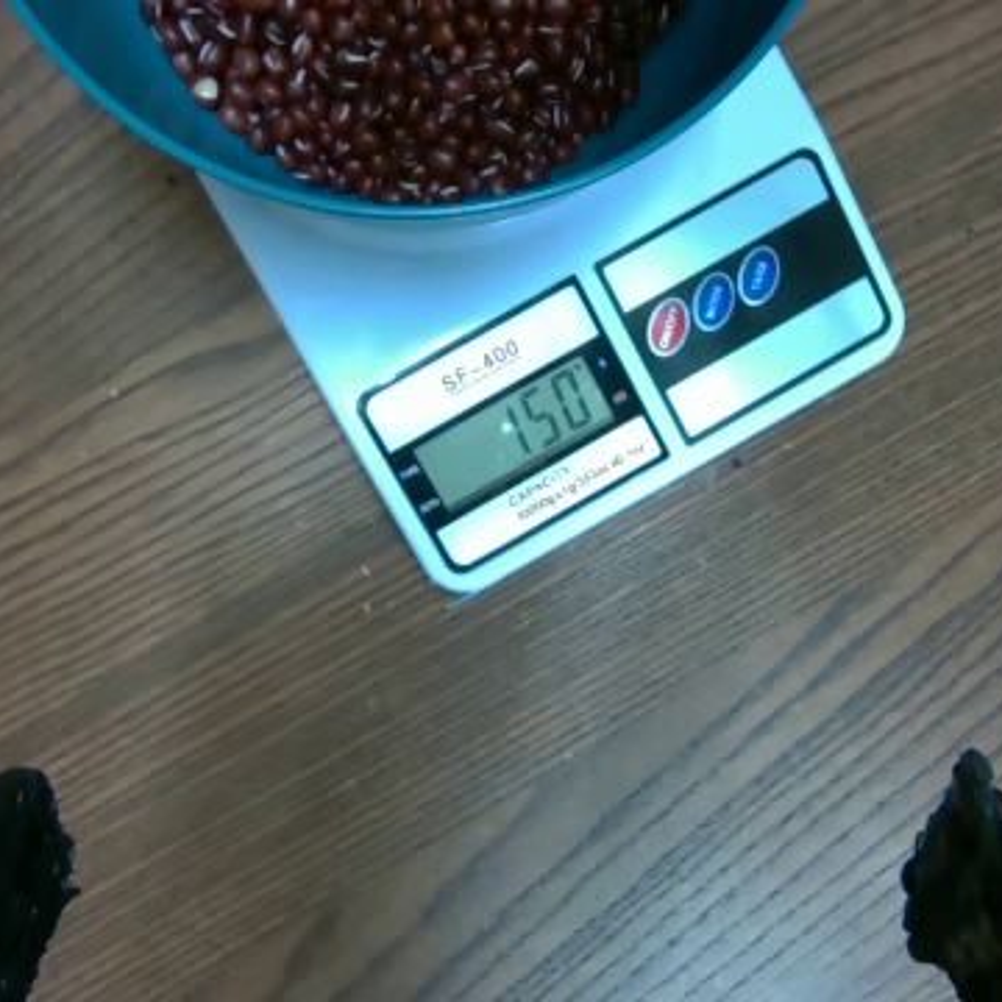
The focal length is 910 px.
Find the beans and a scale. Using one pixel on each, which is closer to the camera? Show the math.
Beans: pixel (368, 68), depth: about 20.2 cm
Scale: pixel (574, 352), depth: about 24.2 cm
Depths: 20.2 < 24.2
Closer: beans
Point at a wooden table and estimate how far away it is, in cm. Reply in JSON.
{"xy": [34, 558], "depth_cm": 25.5}
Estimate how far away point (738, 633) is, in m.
0.27
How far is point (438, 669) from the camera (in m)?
0.26
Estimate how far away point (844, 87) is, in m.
0.26
